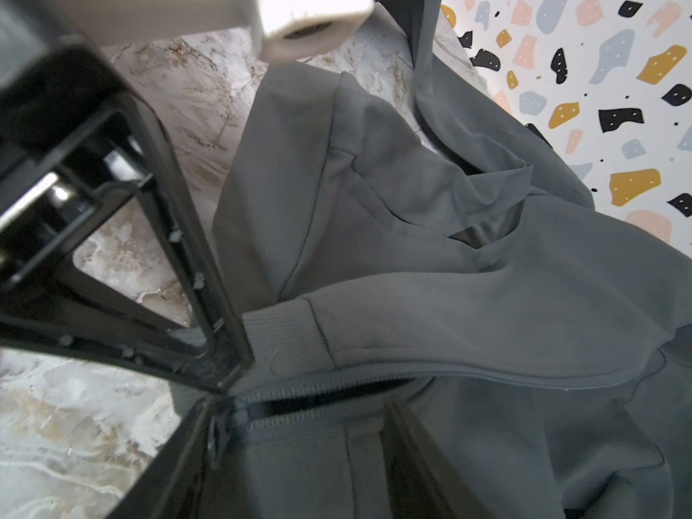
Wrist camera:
How far are the fingers' ends from the fabric at 378,220? -> 204 mm
To center the gripper's aim on the zip slider at 229,416, which vertical direction in the camera picture? -> down
Relative to where the hand is now, is the zip slider at 229,416 left or right? -> left
How far to go forward till I'm level with the zip slider at 229,416? -> 8 mm
